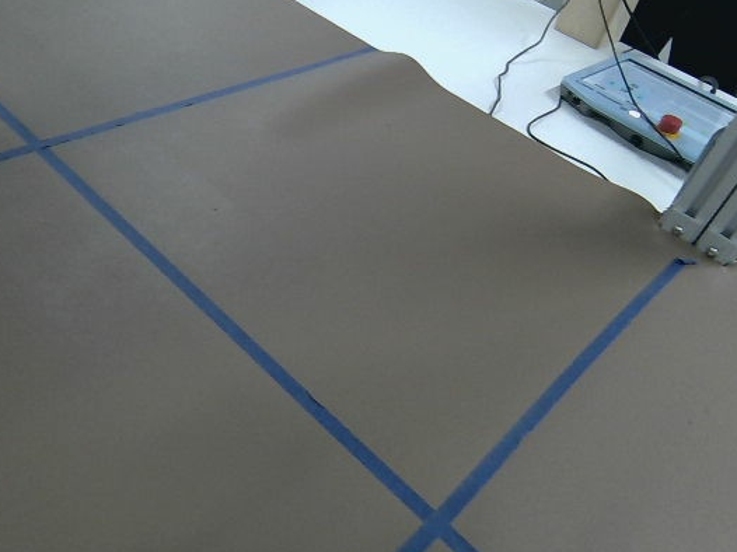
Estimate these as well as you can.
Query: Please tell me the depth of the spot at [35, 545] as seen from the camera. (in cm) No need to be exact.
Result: 28 centimetres
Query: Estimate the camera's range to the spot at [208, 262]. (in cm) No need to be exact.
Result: 44 centimetres
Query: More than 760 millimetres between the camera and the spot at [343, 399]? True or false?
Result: false
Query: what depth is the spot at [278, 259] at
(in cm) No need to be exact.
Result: 45 centimetres
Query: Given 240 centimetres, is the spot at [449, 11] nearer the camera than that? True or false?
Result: true
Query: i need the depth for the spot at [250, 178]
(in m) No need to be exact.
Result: 0.52 metres
